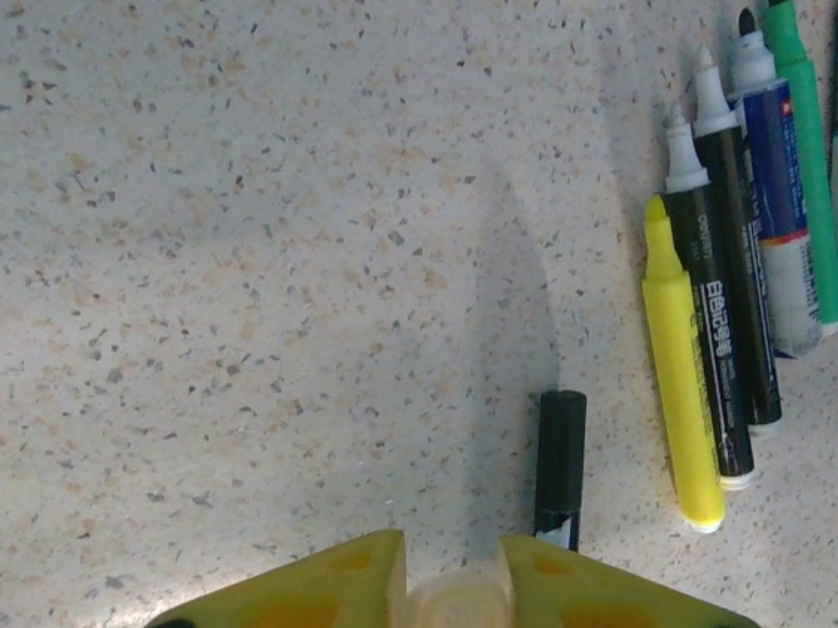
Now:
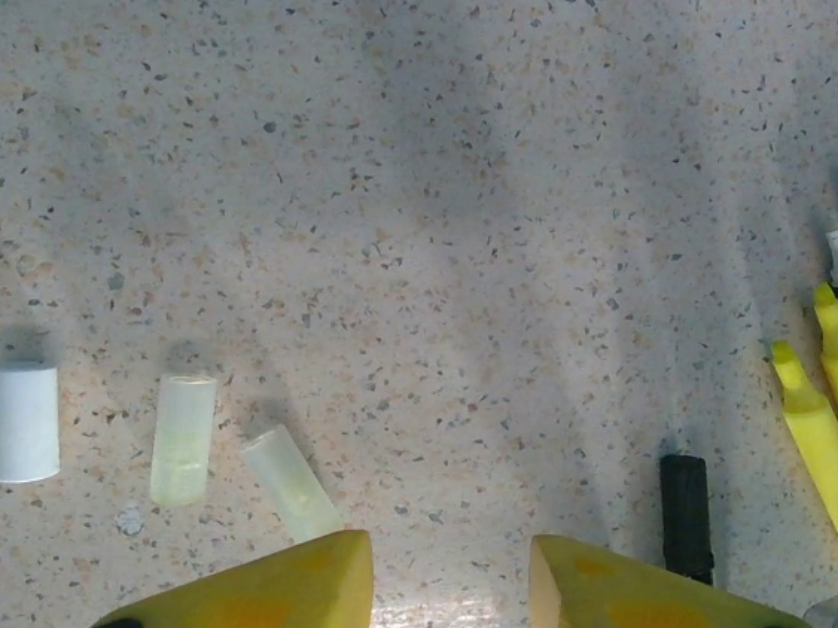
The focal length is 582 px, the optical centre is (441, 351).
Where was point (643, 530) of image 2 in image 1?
[455, 489]
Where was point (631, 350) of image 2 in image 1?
[424, 291]
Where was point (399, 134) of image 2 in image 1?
[86, 27]
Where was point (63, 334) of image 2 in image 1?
out of view
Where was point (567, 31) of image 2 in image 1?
out of view
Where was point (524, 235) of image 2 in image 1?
[276, 159]
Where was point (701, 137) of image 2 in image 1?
[490, 35]
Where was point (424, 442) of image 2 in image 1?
[176, 416]
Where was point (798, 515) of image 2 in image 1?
[622, 455]
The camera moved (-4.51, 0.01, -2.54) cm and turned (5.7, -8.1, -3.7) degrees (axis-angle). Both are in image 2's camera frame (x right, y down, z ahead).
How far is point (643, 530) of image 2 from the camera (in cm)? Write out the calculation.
Same point in image 1: (455, 489)
Lens distortion: small
With the camera's turn undone = (455, 489) rotated by (-5.7, 8.1, 3.7) degrees = (529, 557)
Parallax in x = 529 - 643 = -114 px
Pixels from centre = 529 - 441 = 88 px
Depth = (focal length × move right - pixels from centre × move ahead) / parallax = (582 × (-4.51) - 88 × (-2.54)) / (-114) = (-2624.82 - (-223.52)) / (-114) = -2401.3 / (-114) = 21.1 cm
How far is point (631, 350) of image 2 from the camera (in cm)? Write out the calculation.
Same point in image 1: (424, 291)
Lens distortion: small
With the camera's turn undone = (424, 291) rotated by (-5.7, 8.1, 3.7) degrees = (508, 351)
Parallax in x = 508 - 631 = -123 px
Pixels from centre = 508 - 441 = 67 px
Depth = (focal length × move right - pixels from centre × move ahead) / parallax = (582 × (-4.51) - 67 × (-2.54)) / (-123) = (-2624.82 - (-170.18)) / (-123) = -2454.64 / (-123) = 20.0 cm
